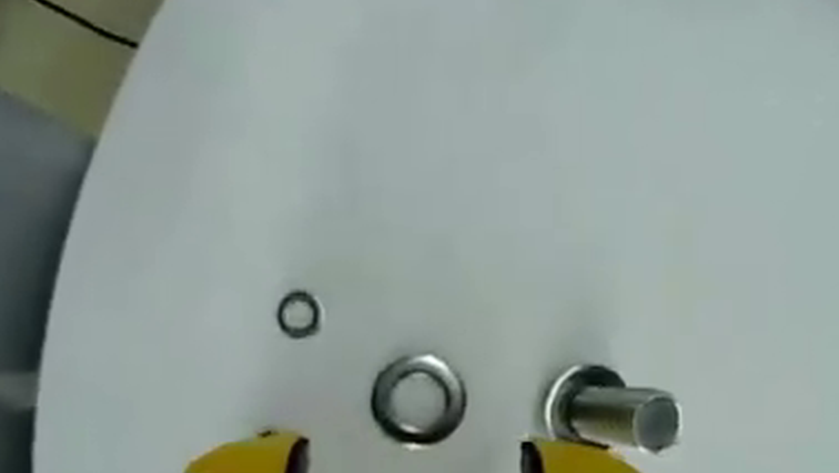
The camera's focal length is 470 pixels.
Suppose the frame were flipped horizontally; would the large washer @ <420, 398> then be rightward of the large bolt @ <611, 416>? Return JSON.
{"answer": "yes"}
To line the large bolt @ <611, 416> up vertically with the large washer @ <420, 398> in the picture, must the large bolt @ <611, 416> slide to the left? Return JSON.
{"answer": "yes"}
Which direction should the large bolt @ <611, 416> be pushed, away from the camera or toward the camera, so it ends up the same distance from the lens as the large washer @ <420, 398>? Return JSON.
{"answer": "away from the camera"}
